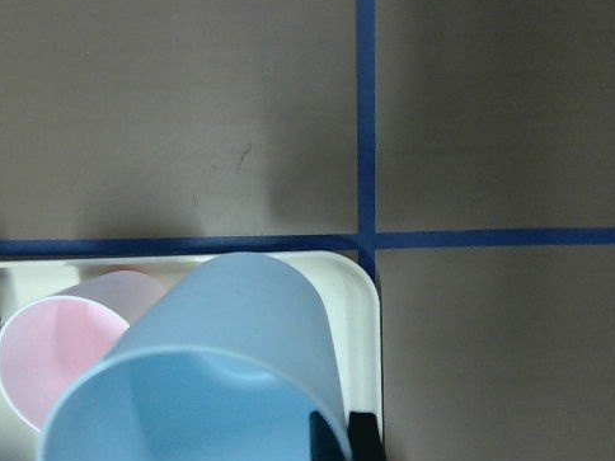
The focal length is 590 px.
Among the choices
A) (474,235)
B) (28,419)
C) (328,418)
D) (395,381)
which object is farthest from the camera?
(395,381)

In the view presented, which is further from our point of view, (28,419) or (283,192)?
(283,192)

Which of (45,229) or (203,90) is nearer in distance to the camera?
(203,90)

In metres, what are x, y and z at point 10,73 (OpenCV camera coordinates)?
(-0.167, -0.089, 0.332)

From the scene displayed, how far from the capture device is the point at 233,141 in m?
0.33

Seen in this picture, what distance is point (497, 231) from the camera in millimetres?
336

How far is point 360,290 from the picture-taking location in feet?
1.12

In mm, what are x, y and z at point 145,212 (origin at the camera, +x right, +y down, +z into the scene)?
(-95, -10, 345)

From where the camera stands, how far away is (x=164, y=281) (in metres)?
0.35

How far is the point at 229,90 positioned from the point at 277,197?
65 mm

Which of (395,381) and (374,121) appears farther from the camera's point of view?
(395,381)

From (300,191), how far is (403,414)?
153 millimetres

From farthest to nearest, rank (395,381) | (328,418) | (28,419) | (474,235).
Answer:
(395,381) > (474,235) > (28,419) > (328,418)

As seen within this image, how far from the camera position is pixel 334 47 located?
32.0 centimetres

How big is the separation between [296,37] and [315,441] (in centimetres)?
23.6

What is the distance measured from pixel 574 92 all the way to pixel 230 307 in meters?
0.25

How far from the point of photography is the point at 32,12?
0.32m

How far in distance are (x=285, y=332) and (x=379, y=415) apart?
0.725 ft

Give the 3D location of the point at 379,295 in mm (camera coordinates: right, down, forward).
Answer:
(42, 38, 348)

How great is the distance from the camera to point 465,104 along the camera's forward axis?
322mm

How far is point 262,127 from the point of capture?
331mm

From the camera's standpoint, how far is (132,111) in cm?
33.3

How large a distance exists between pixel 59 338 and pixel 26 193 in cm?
9.1
